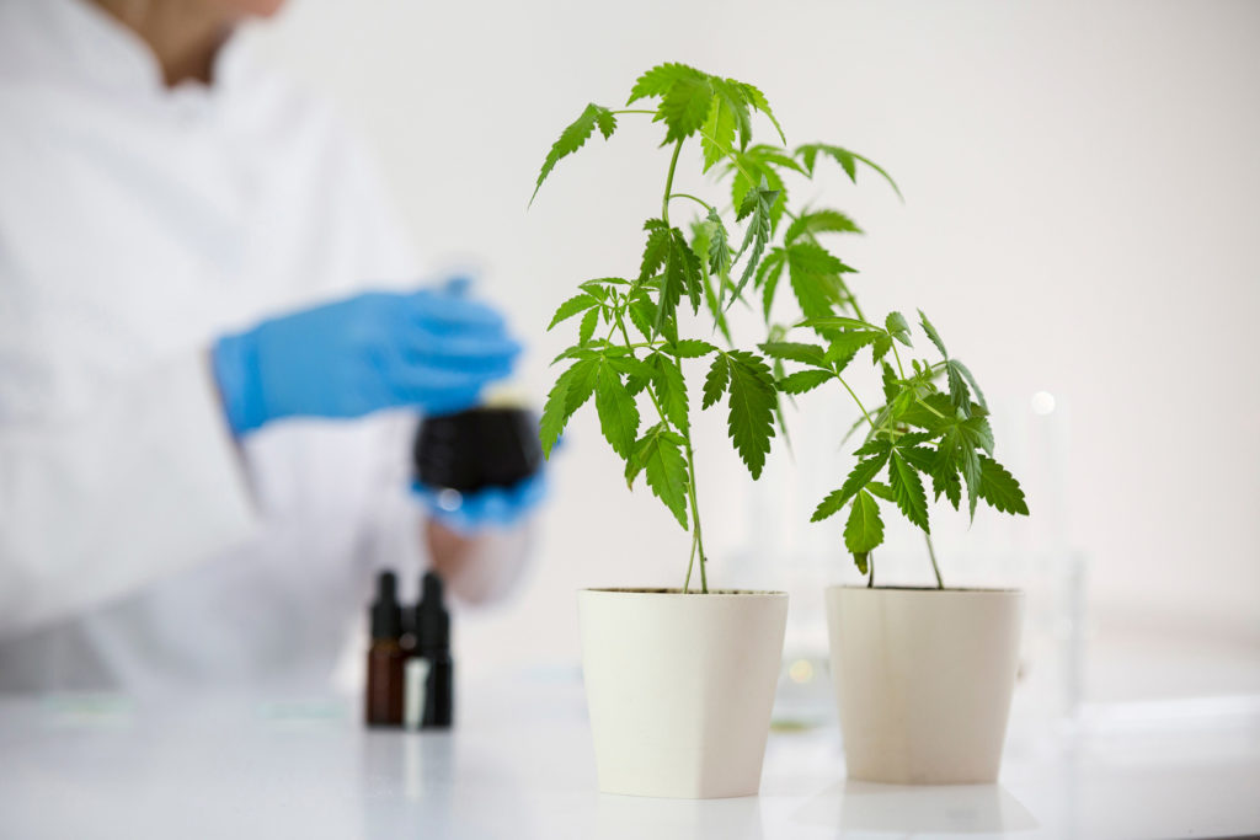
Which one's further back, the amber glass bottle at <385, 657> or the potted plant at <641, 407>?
The amber glass bottle.
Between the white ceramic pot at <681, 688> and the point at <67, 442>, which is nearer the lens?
Going with the white ceramic pot at <681, 688>.
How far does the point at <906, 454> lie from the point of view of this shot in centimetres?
I'd say 63.8 cm.
